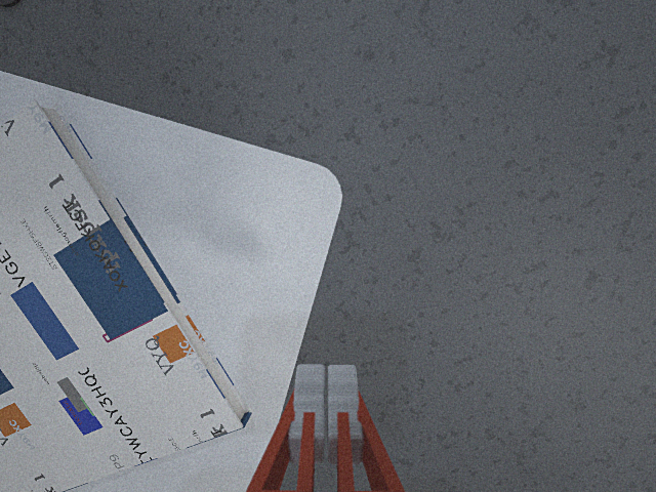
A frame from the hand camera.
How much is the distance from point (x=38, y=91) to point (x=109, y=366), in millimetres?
About 121mm.

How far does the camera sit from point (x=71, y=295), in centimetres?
It's about 14.9cm away.

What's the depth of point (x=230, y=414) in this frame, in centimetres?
It's 15.1cm away.

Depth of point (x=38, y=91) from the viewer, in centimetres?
Around 13.9cm.

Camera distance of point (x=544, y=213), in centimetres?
Around 12.0cm.

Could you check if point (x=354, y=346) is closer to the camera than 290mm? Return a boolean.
true

